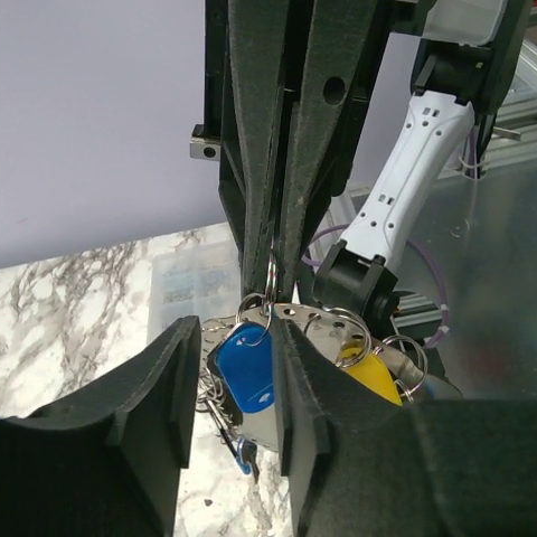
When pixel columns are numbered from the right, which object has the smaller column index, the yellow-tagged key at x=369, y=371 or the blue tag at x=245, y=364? the yellow-tagged key
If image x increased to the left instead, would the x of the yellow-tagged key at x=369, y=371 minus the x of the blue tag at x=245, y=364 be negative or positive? negative
